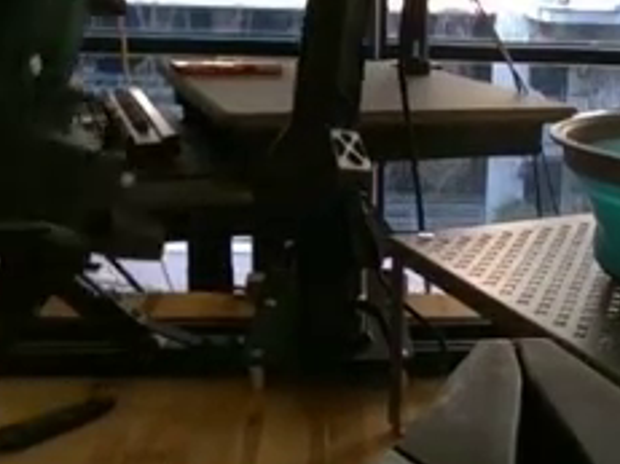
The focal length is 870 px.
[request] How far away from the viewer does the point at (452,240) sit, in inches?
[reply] ~21 in.
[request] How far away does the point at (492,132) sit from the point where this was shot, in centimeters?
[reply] ~105 cm.
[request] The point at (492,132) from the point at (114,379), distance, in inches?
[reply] ~23 in.
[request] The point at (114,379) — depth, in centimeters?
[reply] ~68 cm.
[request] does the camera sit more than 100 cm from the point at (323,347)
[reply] Nope.
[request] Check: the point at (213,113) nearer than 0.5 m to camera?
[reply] Nope.
